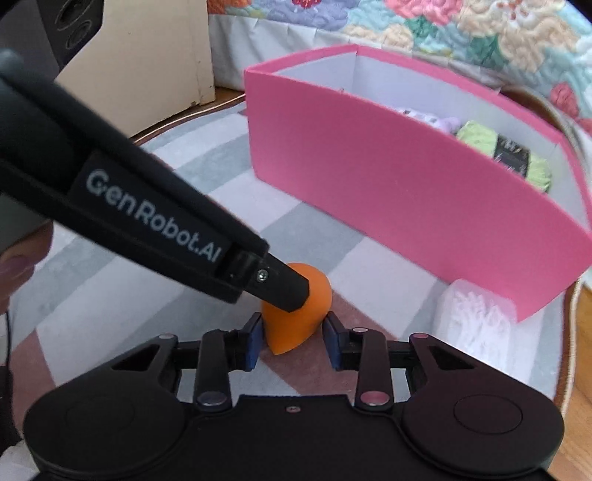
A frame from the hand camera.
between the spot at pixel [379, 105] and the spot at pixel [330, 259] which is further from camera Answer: The spot at pixel [330, 259].
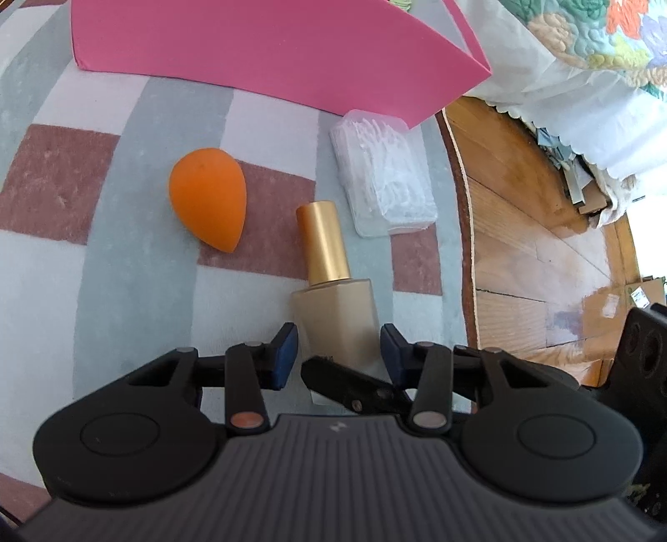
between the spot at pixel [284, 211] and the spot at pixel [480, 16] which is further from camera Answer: The spot at pixel [480, 16].
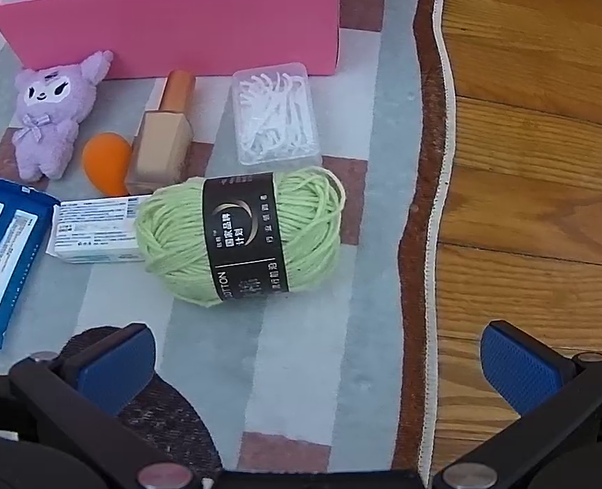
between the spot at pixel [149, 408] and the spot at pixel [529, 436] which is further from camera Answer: The spot at pixel [149, 408].
